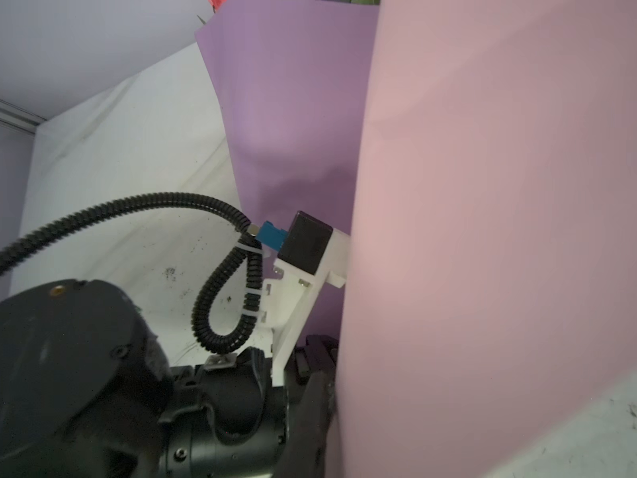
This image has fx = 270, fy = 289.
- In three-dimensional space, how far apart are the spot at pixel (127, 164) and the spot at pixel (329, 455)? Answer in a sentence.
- A string stretched from the spot at pixel (127, 164) to the spot at pixel (329, 455) would measure 47.1cm.
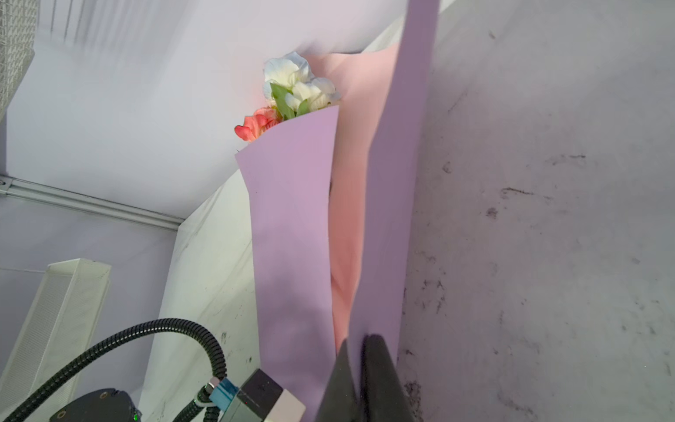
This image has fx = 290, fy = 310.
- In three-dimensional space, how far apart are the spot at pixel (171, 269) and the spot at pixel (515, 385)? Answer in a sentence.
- A string stretched from the spot at pixel (171, 269) to the spot at pixel (515, 385) would measure 85.2cm.
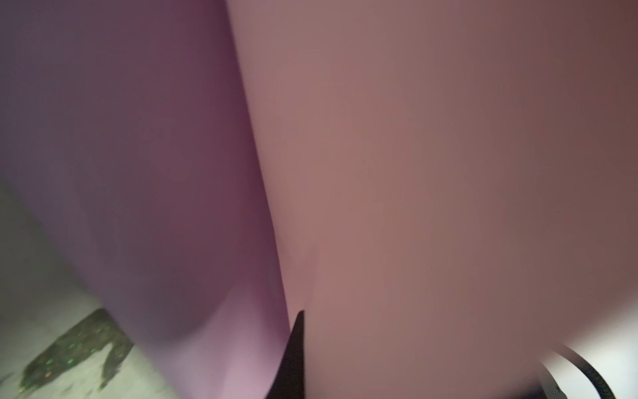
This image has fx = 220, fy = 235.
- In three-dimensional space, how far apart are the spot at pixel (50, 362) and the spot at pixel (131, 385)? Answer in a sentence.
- A string stretched from the spot at pixel (50, 362) to the spot at pixel (131, 385) would measure 3.4cm.
